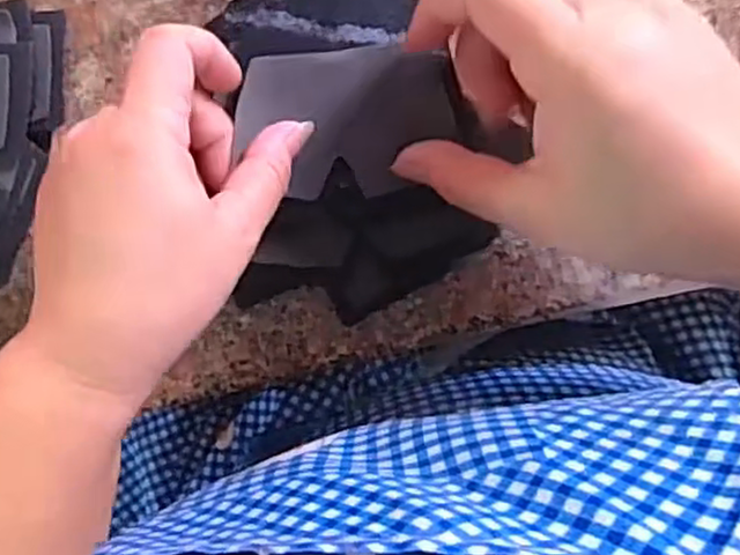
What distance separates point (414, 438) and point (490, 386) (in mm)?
115

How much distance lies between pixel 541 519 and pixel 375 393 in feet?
0.673

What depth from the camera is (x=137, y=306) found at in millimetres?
242

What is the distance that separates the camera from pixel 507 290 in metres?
0.337

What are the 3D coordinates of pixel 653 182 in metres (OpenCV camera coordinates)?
(0.077, -0.028, 0.246)

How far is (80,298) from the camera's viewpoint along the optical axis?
24.2 centimetres

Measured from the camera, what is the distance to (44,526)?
242mm

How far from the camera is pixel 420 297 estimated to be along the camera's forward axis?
33.5 centimetres

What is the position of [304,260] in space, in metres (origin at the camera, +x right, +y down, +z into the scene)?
(-0.027, -0.007, 0.310)

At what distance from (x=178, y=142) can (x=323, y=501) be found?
0.119 meters

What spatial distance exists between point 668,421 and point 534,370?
0.137 m

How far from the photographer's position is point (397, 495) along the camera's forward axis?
0.189m

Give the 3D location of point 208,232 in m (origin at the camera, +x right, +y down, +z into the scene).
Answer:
(-0.053, -0.014, 0.252)

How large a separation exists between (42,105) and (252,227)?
11.4 cm

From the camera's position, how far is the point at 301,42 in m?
0.299

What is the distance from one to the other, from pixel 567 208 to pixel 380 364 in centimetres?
15.8

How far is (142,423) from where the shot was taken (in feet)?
1.373

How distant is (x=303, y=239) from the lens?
30.7 cm
